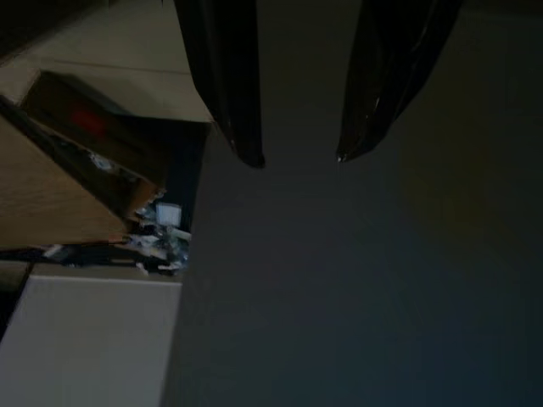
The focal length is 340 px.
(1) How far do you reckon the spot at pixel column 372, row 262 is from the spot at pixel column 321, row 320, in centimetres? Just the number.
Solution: 9.1
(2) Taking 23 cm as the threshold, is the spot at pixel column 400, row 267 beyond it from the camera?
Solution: yes
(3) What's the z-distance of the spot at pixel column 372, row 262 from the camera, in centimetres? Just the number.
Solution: 38.1
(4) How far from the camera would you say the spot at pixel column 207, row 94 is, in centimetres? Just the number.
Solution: 8.7
